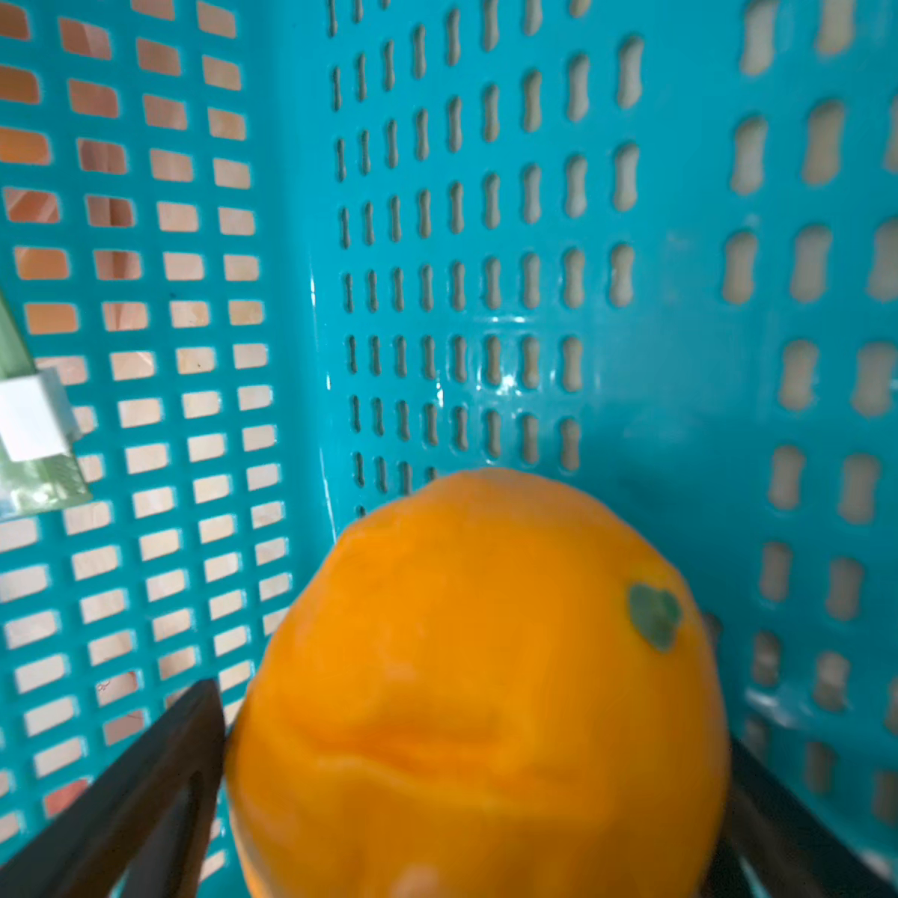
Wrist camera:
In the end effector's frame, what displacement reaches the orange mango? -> right 0.3 centimetres, up 3.6 centimetres, back 1.9 centimetres
